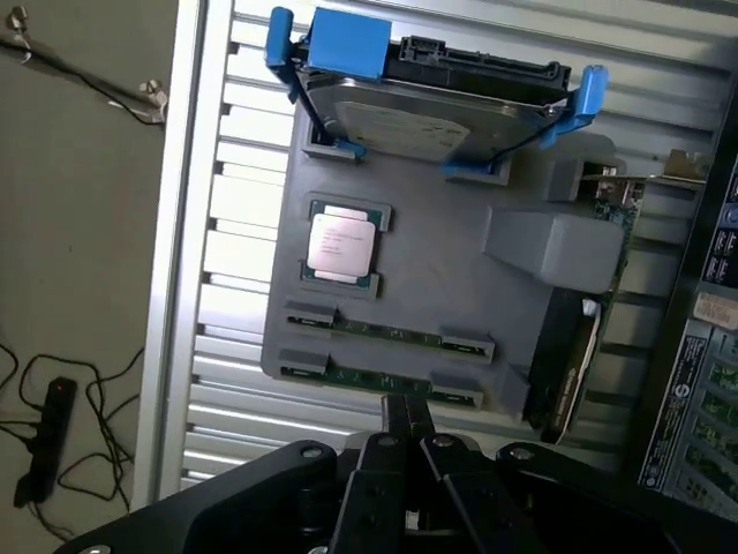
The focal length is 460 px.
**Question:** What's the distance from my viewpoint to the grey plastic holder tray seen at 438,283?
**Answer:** 32.2 centimeters.

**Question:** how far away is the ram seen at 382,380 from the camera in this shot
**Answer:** 32.5 centimeters.

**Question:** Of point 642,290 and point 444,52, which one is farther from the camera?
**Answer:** Point 642,290.

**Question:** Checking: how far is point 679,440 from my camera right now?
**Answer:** 32.7 centimeters.

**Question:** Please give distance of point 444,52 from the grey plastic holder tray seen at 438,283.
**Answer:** 18.3 centimeters.

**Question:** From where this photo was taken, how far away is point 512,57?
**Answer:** 30.5 centimeters.

